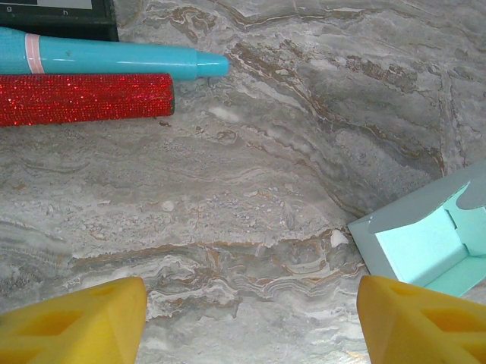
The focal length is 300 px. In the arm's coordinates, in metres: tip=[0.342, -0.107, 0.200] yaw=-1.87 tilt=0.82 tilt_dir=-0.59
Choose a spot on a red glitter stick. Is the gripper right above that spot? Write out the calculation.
Red glitter stick: pixel (83, 98)
Spot straight below the gripper: (188, 288)
Offset right in the picture ≈ -0.099 m
Offset up in the picture ≈ 0.148 m
Picture right, in the arm's axes = (cos(yaw), sin(yaw)) = (cos(-1.87), sin(-1.87)) = (-0.295, -0.956)
Picture up, in the arm's axes = (-sin(yaw), cos(yaw)) = (0.956, -0.295)
Move = offset right × picture right + offset up × picture up = -0.099 × (-0.295, -0.956) + 0.148 × (0.956, -0.295) = (0.171, 0.051) m
Goal = tip + move = (0.342, -0.107) + (0.171, 0.051) = (0.513, -0.056) m
Distance to move = √(0.171² + 0.051²) = 0.178 m
Lined up (within 0.02 m)? 0.178 ≥ 0.02, so no
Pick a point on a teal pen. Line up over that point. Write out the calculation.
Teal pen: pixel (114, 59)
Spot straight below the gripper: (188, 288)
Offset right in the picture ≈ -0.082 m
Offset up in the picture ≈ 0.192 m
Picture right, in the arm's axes = (cos(yaw), sin(yaw)) = (cos(-1.87), sin(-1.87)) = (-0.295, -0.956)
Picture up, in the arm's axes = (-sin(yaw), cos(yaw)) = (0.956, -0.295)
Move = offset right × picture right + offset up × picture up = -0.082 × (-0.295, -0.956) + 0.192 × (0.956, -0.295) = (0.208, 0.022) m
Goal = tip + move = (0.342, -0.107) + (0.208, 0.022) = (0.550, -0.085) m
Distance to move = √(0.208² + 0.022²) = 0.209 m
Lined up before moving (within 0.02 m)? 0.209 ≥ 0.02, so no
